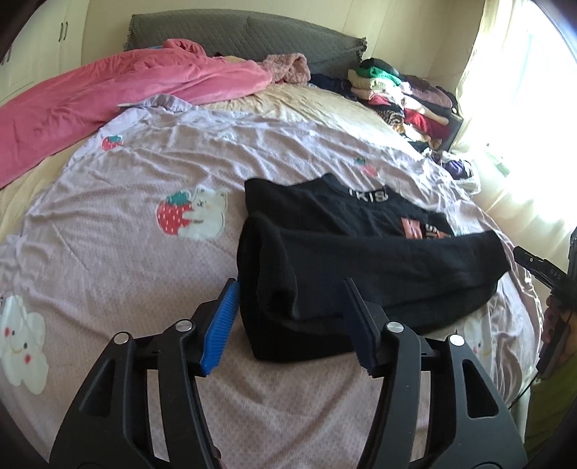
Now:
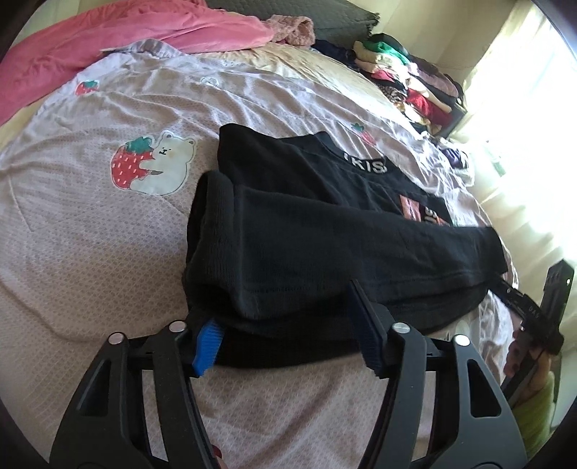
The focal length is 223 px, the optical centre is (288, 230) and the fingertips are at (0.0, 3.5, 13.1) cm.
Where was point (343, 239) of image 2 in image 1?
[350, 261]
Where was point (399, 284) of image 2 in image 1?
[399, 292]
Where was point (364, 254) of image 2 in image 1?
[368, 272]
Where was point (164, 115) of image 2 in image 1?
[194, 171]
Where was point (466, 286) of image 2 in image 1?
[462, 288]
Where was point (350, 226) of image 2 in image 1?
[358, 252]
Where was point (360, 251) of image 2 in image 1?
[366, 270]
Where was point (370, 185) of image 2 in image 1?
[373, 214]
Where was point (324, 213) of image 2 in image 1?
[337, 242]
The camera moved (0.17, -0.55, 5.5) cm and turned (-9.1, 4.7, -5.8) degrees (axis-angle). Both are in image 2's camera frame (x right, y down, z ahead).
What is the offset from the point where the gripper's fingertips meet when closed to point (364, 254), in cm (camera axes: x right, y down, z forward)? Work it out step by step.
Same point in image 1: (368, 272)
Lens distortion: too large to triangulate
Estimated depth ~ 15.5 cm
Right of the camera ~ 5.5 cm
Down from the camera ~ 1.8 cm
Offset = (right, down, depth) - fingertips = (5.5, 1.8, 15.5) - (0.0, 3.5, 13.1) = (5.5, -1.7, 2.4) cm
Would the fingertips close on that exact spot? no
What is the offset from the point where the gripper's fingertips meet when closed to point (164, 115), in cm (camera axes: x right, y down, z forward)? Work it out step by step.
Same point in image 1: (194, 171)
Lens distortion: too large to triangulate
Estimated depth ~ 21.9 cm
Right of the camera ~ -15.4 cm
Down from the camera ~ -14.3 cm
Offset = (right, down, depth) - fingertips = (-15.4, -14.3, 21.9) - (0.0, 3.5, 13.1) = (-15.4, -17.8, 8.8) cm
Would the fingertips close on that exact spot? no
